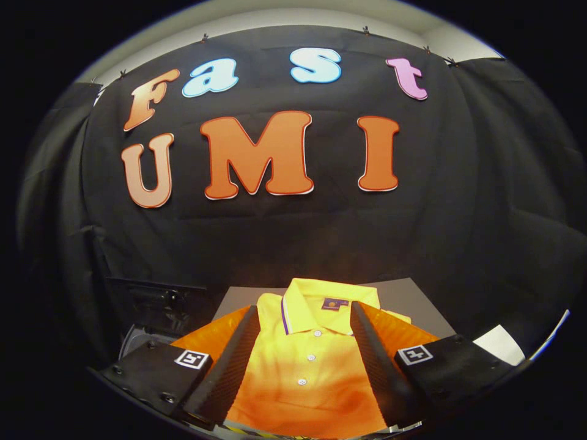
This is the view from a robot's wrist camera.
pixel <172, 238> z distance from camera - 0.716 meters
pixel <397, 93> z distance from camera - 0.542 meters
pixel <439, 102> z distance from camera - 0.534 meters
